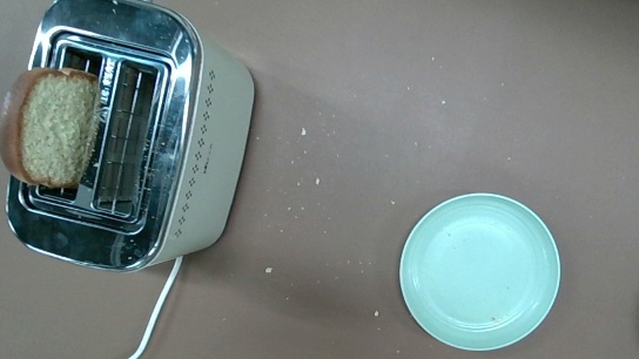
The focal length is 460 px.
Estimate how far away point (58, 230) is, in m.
0.415
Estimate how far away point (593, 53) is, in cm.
56.9
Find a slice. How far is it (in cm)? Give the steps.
Location: (48, 119)
Endpoints: (49, 68), (49, 185)
Size in pixels = 185 − 68 = 117 px
Physical size ≈ 10.0 cm
Distance = focal length × physical size / size in pixels = 460 × 10.0 / 117 = 39.3 cm
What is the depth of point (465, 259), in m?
0.583
